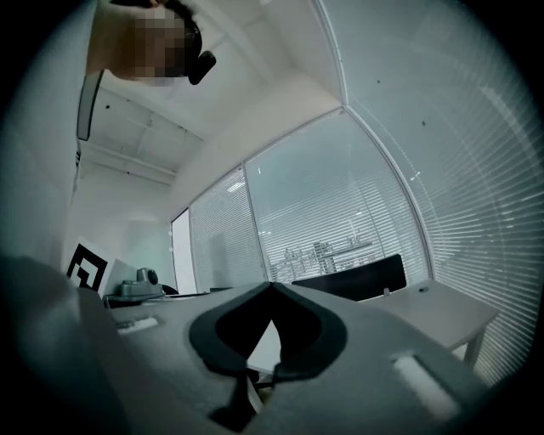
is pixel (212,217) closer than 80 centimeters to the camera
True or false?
False

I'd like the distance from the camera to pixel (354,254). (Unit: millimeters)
757 millimeters

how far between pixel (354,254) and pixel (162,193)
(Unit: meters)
3.188 meters

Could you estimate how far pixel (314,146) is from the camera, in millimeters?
990 millimeters

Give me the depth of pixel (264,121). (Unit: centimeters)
129.5 centimeters

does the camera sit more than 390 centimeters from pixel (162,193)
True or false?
False

